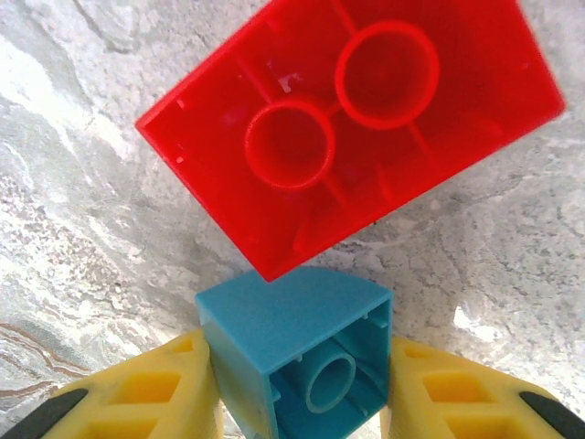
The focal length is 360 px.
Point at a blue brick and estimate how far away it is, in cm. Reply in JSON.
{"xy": [299, 342], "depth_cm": 6.6}
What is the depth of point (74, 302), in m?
0.099
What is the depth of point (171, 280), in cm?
9.1
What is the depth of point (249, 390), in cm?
6.9
